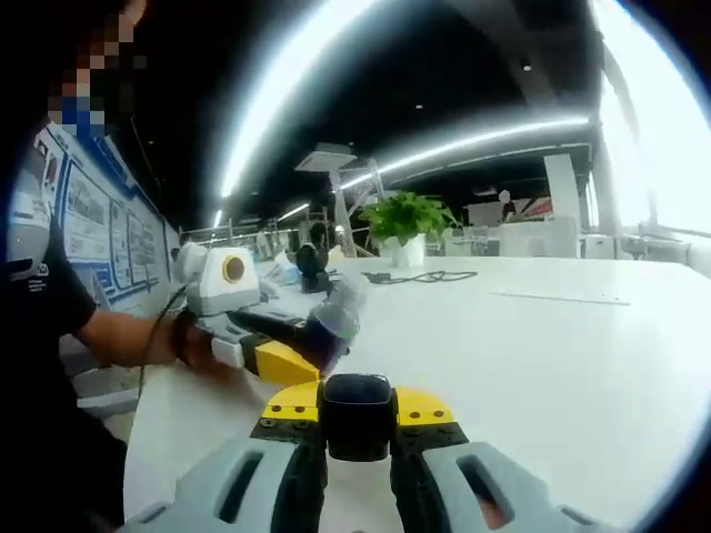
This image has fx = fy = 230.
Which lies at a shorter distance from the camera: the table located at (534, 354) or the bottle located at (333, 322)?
bottle
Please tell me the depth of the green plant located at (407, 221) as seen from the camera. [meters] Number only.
0.859
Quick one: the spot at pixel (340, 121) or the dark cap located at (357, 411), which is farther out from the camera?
spot at pixel (340, 121)
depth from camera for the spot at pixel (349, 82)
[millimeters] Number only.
2070
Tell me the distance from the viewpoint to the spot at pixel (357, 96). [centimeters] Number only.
235.6
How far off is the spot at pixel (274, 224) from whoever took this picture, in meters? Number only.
5.216
